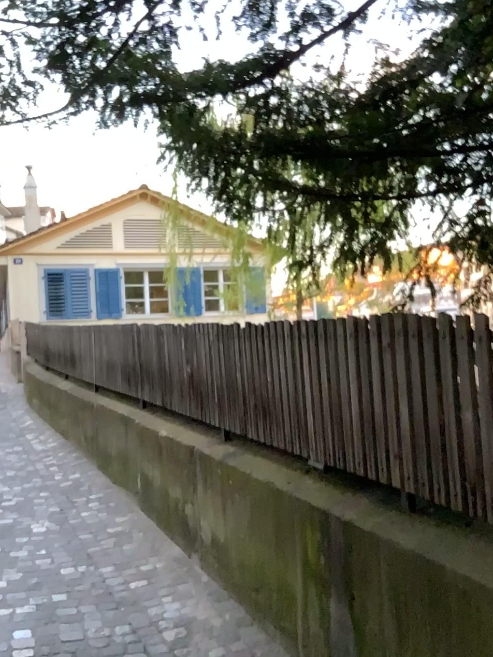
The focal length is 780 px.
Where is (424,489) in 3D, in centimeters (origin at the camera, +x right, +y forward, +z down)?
(55, 238, 50)

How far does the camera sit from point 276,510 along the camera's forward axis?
327 cm

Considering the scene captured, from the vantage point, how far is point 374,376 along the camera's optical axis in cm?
265

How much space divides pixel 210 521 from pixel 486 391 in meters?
2.33

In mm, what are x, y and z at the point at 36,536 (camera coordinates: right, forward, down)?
(-1345, 4981, 1338)

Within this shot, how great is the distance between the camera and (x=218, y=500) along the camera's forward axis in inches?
156

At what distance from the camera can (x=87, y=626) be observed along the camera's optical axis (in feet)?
11.7

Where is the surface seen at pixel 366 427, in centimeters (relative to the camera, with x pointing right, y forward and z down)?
(42, 271, 35)

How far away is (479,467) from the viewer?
2.12 metres

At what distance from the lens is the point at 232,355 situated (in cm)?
393

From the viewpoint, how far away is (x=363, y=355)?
8.90 ft

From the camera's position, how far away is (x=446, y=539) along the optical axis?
2.20 m

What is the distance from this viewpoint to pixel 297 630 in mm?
3073
